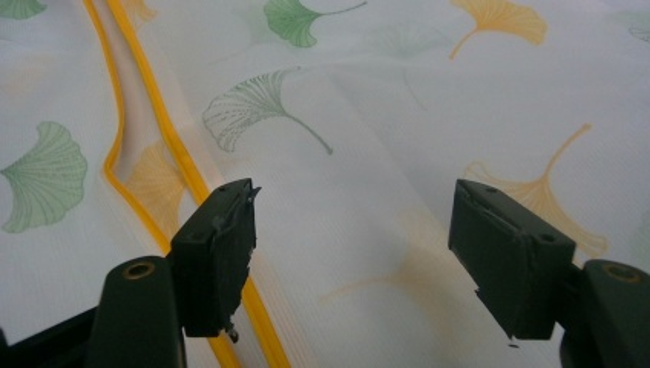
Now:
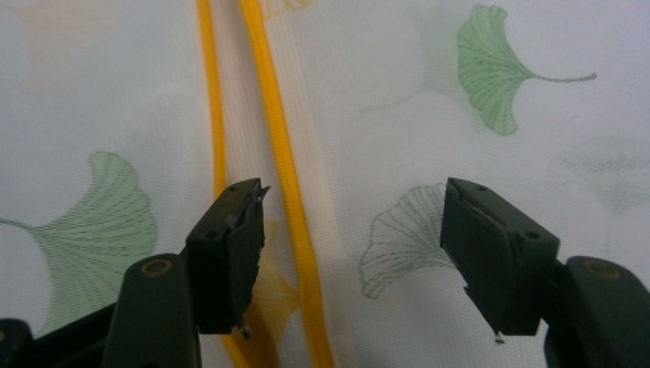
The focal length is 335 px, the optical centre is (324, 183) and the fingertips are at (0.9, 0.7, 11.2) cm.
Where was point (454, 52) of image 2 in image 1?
[264, 19]
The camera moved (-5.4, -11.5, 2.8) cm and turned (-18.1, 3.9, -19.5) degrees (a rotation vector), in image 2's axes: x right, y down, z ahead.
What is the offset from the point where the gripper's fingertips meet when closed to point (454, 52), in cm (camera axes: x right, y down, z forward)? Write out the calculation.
Same point in image 1: (264, 19)
Lens distortion: small
Without the rotation = (264, 19) rotated by (18.1, -3.9, 19.5) degrees = (317, -163)
Parallax in y = -163 - 52 = -215 px
Pixels from centre = -163 - 183 = -346 px
Depth = (focal length * move down - pixels from centre * move ahead) / parallax = (335 * (-11.5) - (-346) * 2.8) / (-215) = (-3852.5 - (-968.8)) / (-215) = -2883.7 / (-215) = 13.4 cm
Right of the camera = (x - centre x) * depth / focal length = (454 - 324) * 13.4 / 335 = 5.2 cm
Down from the camera = (y - centre y) * depth / focal length = (52 - 183) * 13.4 / 335 = -5.2 cm
Offset = (right, down, depth) - fingertips = (5.2, -5.2, 13.4) - (0.9, 0.7, 11.2) = (4.3, -5.9, 2.2) cm
Between the fingers? no
